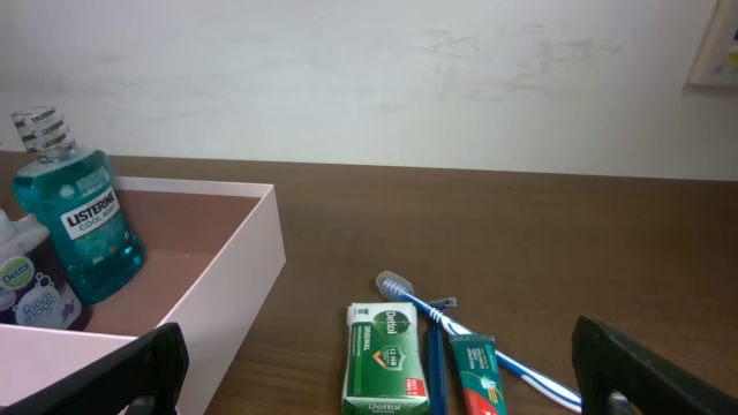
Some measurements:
Query: How far is the toothbrush at (396, 288) beyond where the jaws currently end, along the gripper axis? Use cm. Digits only.
Result: 20.1
Query: Lateral offset, tool tip to the toothbrush at (396, 288)? Use cm.
Result: right by 2.6
Query: Current distance from fingertips to the mouthwash at (62, 185)? Use cm. Digits only.
Result: 32.7
